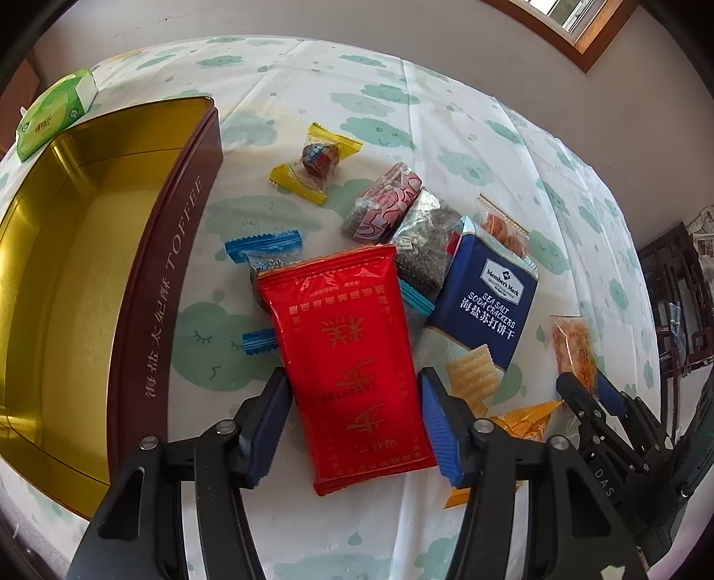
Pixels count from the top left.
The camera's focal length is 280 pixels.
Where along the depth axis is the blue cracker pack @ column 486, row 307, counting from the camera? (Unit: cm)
around 13.4 cm

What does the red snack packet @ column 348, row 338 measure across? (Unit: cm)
around 4.9 cm

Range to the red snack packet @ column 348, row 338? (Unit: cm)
around 10.3 cm

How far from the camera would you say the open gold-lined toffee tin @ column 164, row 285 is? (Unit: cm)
around 10.9 cm

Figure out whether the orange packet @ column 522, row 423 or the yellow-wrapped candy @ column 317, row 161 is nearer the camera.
the orange packet

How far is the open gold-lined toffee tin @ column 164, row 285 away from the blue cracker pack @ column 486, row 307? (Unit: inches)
around 6.4 in

